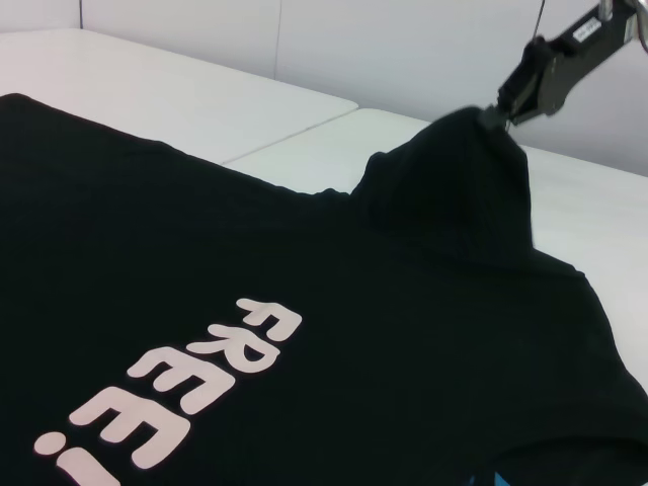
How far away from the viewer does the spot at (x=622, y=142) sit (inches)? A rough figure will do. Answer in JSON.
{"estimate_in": 31}
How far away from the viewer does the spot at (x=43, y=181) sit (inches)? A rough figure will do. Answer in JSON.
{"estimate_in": 20}
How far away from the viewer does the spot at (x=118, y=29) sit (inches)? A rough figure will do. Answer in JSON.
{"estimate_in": 42}
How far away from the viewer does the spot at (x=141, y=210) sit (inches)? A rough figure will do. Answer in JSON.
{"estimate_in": 20}
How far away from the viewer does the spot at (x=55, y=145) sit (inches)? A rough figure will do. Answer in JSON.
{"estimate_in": 23}
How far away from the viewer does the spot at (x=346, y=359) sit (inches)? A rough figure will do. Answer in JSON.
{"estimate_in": 14}
